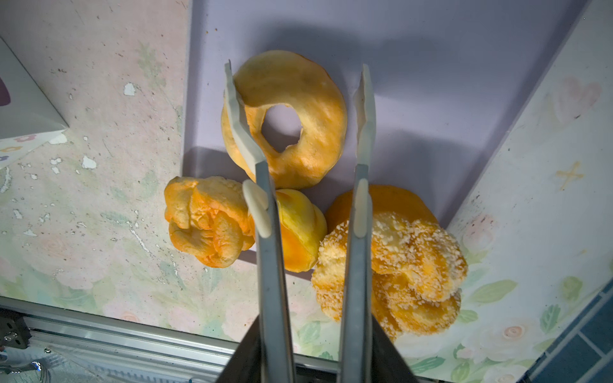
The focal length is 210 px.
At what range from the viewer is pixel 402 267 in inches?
6.06

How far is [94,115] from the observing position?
0.209m

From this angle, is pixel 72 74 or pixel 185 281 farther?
pixel 185 281

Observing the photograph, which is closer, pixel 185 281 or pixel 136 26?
pixel 136 26

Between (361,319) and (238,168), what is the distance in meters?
0.184

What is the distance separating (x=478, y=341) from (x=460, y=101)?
304 millimetres

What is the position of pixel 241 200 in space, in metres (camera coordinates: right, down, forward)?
(-0.063, 0.000, 0.193)

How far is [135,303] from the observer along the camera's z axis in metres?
0.306

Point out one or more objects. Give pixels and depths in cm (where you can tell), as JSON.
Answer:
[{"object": "oval bun", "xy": [298, 232], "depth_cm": 16.8}, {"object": "sugar-speckled twist", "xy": [397, 265], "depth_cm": 15.1}, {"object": "ring doughnut", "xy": [318, 99]}, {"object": "lavender tray", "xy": [431, 83], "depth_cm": 18.1}, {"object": "knotted bun", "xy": [209, 222], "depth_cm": 19.8}]

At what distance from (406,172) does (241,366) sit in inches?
7.83

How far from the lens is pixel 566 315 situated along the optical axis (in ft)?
0.894

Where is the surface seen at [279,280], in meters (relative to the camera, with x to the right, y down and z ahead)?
(-0.012, 0.027, 0.078)

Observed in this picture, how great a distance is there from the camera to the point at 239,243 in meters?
0.200

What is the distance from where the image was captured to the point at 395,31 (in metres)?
0.169

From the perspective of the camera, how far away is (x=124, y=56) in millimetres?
188

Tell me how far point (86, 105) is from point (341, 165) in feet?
0.822

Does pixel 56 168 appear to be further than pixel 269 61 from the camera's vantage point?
Yes

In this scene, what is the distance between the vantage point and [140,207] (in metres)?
0.246
